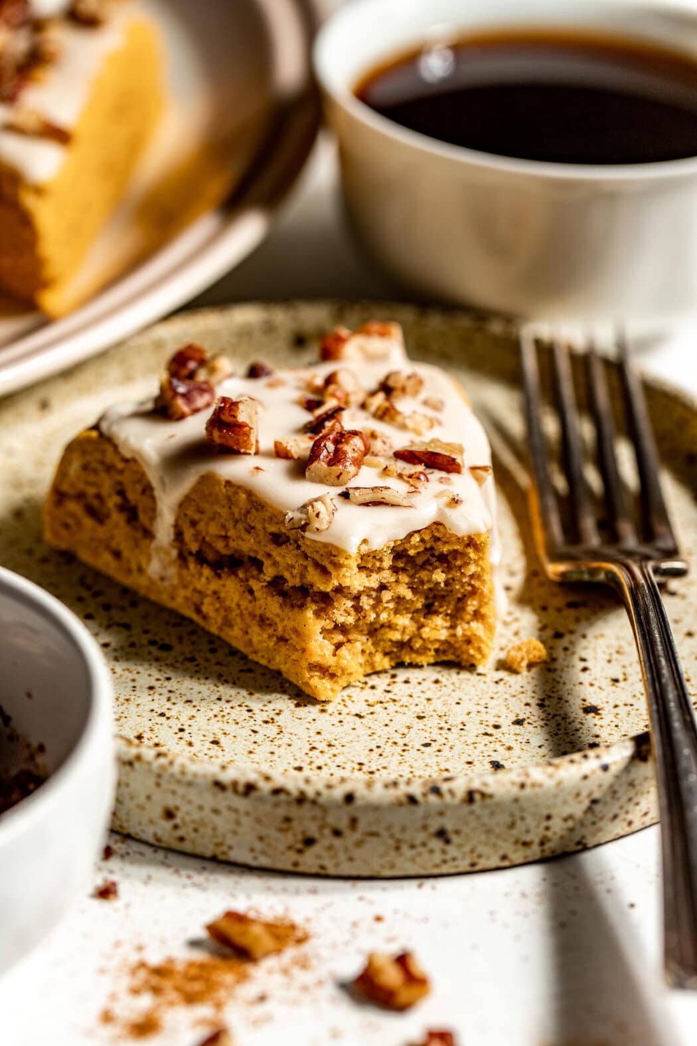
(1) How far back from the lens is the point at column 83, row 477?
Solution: 361mm
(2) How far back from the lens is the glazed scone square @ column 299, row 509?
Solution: 328mm
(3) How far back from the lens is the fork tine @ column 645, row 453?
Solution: 384mm
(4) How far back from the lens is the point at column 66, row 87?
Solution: 437mm
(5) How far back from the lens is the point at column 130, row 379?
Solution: 404mm
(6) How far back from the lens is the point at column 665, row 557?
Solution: 360mm
